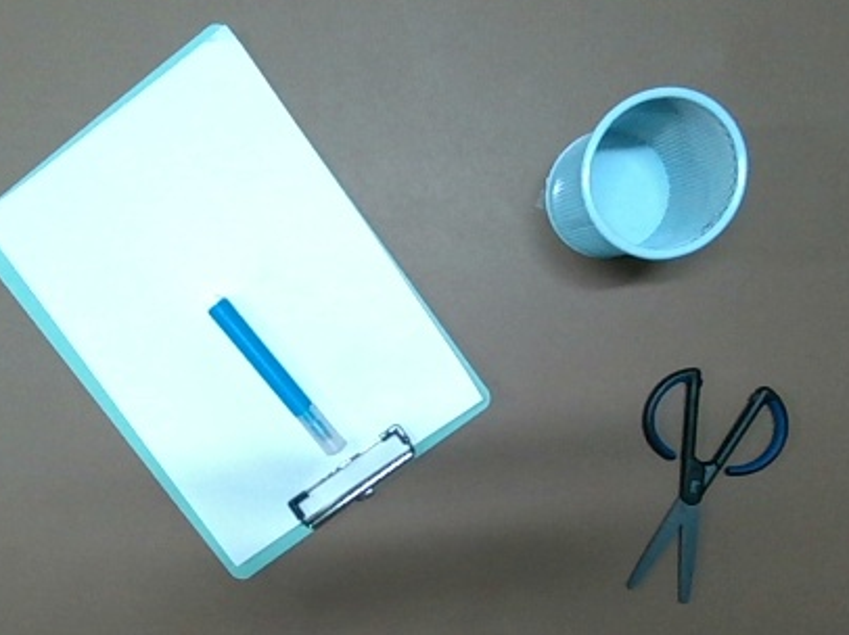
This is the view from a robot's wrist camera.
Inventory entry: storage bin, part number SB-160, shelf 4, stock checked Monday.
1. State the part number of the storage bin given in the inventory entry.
SB-160
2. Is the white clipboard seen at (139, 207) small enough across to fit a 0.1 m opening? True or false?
False.
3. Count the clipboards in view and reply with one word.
One
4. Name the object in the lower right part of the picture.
It is an open pair of scissors with dark handles.
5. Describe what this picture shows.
A clipboard holding white paper with a blue marker on it lies on a brown surface beside a light blue mesh cup and a pair of scissors.
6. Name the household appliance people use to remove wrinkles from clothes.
An iron
